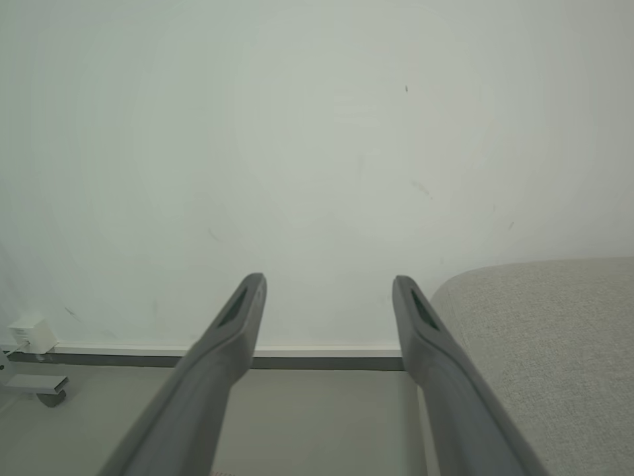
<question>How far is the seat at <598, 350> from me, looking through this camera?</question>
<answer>The camera is 26.6 centimeters from the seat at <598, 350>.</answer>
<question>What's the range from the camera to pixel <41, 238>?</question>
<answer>Roughly 77.6 centimeters.</answer>
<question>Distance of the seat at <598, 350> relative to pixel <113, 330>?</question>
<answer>They're about 100.7 centimeters apart.</answer>
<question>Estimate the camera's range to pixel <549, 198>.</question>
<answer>Close to 54.2 centimeters.</answer>
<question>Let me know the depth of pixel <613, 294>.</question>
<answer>Roughly 32.6 centimeters from the viewpoint.</answer>
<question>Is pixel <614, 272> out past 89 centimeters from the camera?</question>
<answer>no</answer>
